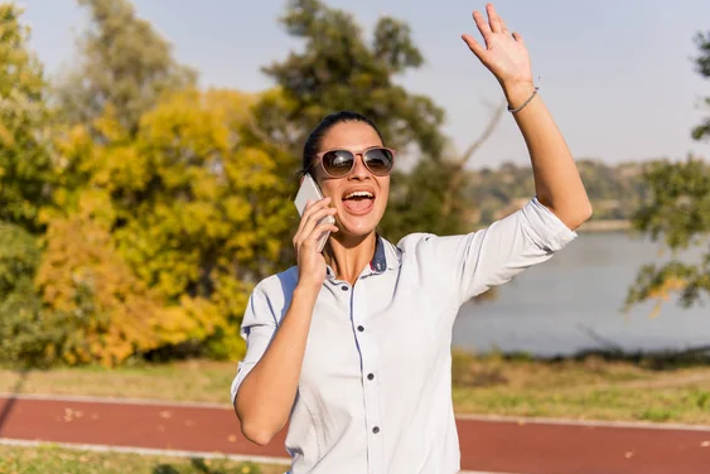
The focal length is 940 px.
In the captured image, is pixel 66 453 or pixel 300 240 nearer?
pixel 300 240

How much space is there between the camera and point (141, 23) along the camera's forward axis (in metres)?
41.9

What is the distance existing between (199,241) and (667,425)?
18.1 metres

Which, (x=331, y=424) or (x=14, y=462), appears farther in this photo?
(x=14, y=462)

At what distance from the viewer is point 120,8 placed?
4172 centimetres

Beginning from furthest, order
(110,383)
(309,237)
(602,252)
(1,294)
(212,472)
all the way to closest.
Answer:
(602,252) → (1,294) → (110,383) → (212,472) → (309,237)

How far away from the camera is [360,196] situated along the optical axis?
2561mm

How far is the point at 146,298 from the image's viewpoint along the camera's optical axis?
73.8ft

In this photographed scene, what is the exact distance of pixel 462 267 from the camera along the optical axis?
253 centimetres

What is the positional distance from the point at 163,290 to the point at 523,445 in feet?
57.6

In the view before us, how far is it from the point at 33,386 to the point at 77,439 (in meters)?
5.10

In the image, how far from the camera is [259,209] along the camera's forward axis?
26542 mm

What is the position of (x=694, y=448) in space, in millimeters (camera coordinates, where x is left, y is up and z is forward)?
(-3271, -2037, 9078)

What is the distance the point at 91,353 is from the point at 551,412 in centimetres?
1370

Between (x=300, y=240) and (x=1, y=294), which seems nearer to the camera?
(x=300, y=240)

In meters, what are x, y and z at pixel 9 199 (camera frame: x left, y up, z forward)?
(8.87, 0.95, 24.02)

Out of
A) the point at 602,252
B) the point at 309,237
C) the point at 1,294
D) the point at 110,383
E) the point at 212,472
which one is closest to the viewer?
the point at 309,237

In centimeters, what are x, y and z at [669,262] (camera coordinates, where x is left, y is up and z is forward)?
(-707, -58, 2122)

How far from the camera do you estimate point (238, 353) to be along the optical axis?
26.4 meters

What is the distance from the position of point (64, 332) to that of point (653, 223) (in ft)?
43.5

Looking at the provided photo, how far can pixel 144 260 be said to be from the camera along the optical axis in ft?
84.7

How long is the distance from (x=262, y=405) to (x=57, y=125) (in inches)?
899

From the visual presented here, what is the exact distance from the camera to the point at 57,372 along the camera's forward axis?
63.0 ft
